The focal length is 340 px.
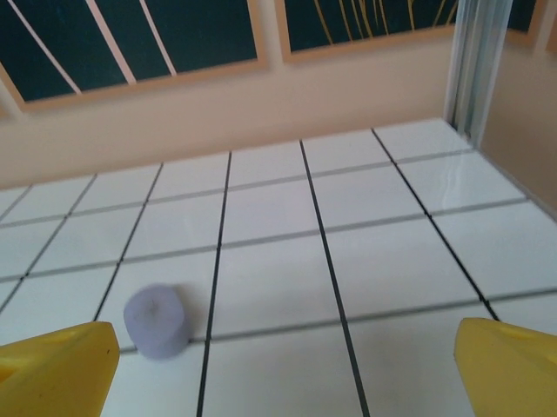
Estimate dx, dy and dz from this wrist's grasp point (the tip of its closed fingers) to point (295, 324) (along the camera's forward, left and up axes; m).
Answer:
(0.157, -0.010, -0.048)

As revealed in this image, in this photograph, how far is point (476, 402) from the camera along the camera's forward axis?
0.278 feet

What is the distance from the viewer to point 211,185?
42.3 centimetres

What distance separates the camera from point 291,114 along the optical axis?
0.480m

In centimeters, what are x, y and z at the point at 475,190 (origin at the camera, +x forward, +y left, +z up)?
(33.9, -19.6, 2.1)

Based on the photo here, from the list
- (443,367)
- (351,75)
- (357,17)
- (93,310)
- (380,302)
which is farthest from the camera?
(351,75)

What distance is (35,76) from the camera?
0.427m

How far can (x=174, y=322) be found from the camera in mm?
237

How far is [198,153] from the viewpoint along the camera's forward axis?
504 millimetres

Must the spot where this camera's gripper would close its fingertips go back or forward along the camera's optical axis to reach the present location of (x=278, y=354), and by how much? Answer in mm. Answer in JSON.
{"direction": "forward", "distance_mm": 141}

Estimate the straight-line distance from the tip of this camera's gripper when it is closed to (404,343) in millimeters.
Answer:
165

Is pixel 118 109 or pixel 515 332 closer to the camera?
pixel 515 332

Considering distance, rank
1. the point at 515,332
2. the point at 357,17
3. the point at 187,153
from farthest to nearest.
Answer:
the point at 187,153 > the point at 357,17 > the point at 515,332

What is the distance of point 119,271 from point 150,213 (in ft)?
0.293

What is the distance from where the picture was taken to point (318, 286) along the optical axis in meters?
0.275

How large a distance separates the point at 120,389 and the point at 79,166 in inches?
14.92

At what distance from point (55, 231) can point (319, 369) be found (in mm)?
346

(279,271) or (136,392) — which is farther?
(279,271)

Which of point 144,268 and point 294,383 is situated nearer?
point 294,383

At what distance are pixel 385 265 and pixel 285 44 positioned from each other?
303mm

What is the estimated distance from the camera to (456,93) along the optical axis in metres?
0.470

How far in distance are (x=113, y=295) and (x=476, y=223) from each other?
32.7cm

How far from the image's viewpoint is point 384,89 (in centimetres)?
46.8

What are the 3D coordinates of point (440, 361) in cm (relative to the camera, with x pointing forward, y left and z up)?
(21.3, -10.2, -9.4)

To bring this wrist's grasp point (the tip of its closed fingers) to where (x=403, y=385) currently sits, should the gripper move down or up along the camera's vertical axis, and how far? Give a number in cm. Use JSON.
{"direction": "down", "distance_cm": 7.0}

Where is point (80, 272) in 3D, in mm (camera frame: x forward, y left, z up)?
(333, 193, -59)

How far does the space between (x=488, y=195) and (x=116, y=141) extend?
1.531ft
